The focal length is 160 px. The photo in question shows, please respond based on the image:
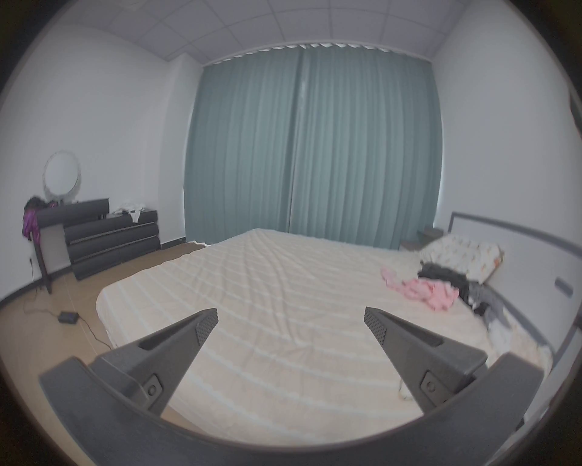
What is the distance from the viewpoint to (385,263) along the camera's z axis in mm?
999

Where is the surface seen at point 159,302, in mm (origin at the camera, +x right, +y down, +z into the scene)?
(-477, 253, 439)

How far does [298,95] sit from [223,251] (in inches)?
72.61

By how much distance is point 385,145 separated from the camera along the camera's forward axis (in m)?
1.38

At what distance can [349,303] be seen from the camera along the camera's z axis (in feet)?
1.88

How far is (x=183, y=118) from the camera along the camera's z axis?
65.70 inches

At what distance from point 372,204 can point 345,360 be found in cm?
156.5

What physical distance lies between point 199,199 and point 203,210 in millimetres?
168

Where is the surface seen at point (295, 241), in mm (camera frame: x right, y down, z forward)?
(41, 69, 1380)

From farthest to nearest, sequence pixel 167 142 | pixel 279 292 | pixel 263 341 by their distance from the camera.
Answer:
pixel 167 142 → pixel 279 292 → pixel 263 341

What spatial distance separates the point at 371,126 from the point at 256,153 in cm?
132.7

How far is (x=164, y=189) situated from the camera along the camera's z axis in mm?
1735

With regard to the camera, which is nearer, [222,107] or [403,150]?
[403,150]

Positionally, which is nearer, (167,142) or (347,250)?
(347,250)

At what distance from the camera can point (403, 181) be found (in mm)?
1427

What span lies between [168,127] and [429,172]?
10.739ft

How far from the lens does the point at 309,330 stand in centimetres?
43.4

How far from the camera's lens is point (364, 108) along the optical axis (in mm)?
1331

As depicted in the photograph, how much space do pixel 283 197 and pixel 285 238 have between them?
1.805 ft

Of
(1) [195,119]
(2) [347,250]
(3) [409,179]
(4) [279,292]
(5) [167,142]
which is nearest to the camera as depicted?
(4) [279,292]

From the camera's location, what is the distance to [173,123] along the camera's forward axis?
1.55m

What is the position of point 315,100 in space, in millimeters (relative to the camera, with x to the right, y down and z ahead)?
(283, -1481, 1424)

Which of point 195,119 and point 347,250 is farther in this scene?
point 195,119
